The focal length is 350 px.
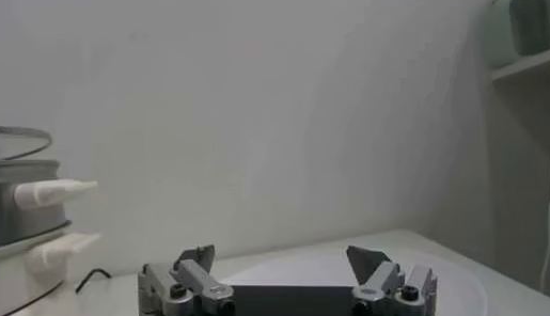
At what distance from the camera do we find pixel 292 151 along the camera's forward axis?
2.301 feet

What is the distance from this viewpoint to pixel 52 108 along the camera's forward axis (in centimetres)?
67.5

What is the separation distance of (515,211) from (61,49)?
0.982 metres

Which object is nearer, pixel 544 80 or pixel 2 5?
pixel 2 5

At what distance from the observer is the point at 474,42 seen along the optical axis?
0.732 meters

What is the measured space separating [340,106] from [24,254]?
1.879 ft

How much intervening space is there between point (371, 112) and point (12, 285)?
2.071ft

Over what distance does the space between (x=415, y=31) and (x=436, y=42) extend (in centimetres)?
4.8

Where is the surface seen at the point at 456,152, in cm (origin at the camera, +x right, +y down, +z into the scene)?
(37.5, -1.2, 73.2)

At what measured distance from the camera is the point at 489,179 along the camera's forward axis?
0.738 metres

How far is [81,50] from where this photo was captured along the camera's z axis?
674 mm

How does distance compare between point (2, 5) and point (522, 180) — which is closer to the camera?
point (2, 5)

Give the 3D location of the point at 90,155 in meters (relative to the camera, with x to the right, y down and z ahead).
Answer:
(-0.365, -0.005, 0.678)

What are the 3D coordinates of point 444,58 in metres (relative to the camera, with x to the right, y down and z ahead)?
(0.346, -0.203, 0.727)

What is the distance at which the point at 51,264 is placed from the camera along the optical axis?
1.029 feet

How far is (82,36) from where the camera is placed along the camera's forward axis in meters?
0.674

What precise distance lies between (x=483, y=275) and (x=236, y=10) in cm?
60.4

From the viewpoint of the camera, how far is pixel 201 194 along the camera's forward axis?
2.259ft

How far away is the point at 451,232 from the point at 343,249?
0.257 metres

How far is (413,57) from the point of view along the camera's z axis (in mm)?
721
